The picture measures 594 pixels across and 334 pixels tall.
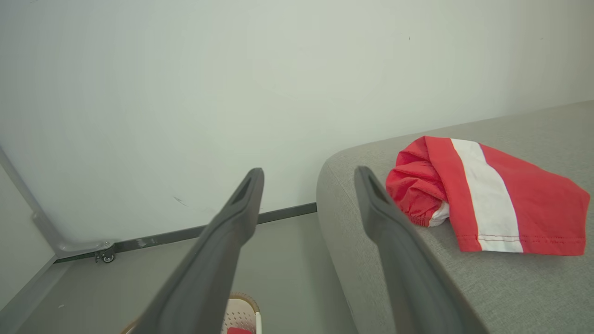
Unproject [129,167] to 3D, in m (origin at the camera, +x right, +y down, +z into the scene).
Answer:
(-0.597, -0.062, 0.803)

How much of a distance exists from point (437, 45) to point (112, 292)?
136.3 cm

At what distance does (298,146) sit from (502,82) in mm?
772

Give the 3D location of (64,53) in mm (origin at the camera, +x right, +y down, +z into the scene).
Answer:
(-677, -382, 627)

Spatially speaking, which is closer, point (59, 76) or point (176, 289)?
point (176, 289)

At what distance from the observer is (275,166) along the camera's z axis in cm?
87.2

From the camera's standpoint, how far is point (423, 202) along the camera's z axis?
12.34 inches

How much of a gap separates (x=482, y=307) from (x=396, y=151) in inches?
14.08

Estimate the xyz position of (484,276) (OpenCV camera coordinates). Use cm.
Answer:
(21.5, 10.5, 25.8)

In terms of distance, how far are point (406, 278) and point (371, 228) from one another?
26 millimetres

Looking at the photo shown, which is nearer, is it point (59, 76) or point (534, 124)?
point (534, 124)

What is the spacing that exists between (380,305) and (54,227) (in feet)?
3.902

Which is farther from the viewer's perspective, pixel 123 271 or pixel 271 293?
pixel 123 271

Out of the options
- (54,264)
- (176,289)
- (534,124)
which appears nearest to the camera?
(176,289)

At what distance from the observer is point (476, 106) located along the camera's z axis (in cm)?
83.7

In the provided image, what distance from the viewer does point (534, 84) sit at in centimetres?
81.7

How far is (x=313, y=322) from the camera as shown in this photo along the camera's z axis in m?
0.614

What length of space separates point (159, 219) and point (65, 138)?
0.406 metres

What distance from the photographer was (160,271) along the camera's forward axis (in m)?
0.834

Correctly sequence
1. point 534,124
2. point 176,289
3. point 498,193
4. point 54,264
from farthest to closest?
point 54,264 > point 534,124 > point 498,193 > point 176,289

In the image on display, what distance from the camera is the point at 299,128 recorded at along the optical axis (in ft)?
2.663

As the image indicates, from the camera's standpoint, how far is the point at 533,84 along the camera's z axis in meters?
0.817

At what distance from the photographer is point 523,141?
0.476 m
